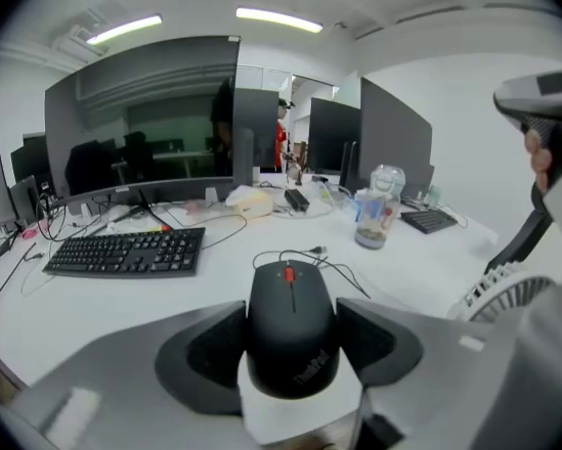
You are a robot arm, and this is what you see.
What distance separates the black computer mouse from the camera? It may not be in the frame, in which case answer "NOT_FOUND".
9.9 cm.
